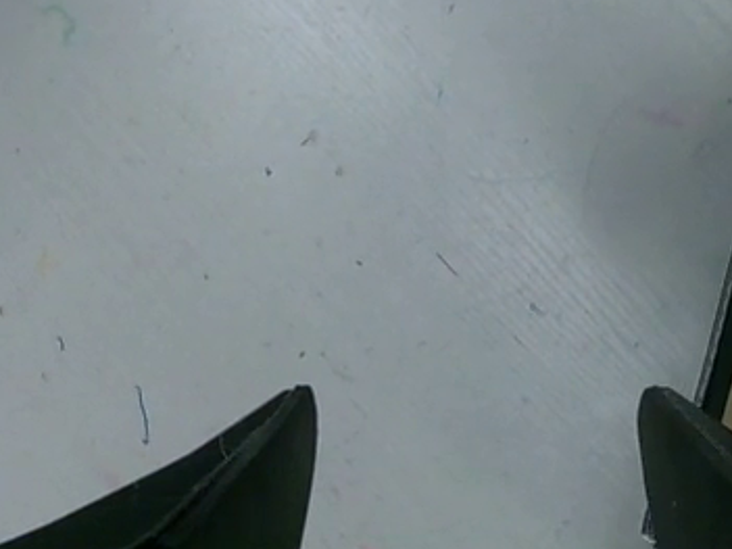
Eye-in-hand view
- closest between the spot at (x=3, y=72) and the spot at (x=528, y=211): spot at (x=528, y=211)
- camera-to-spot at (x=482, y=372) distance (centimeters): 27.6
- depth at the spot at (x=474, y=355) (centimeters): 27.6
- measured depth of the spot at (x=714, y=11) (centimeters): 22.0
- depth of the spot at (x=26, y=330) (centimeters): 35.4
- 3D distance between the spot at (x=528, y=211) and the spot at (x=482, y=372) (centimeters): 5.8
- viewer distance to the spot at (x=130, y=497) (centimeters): 9.8
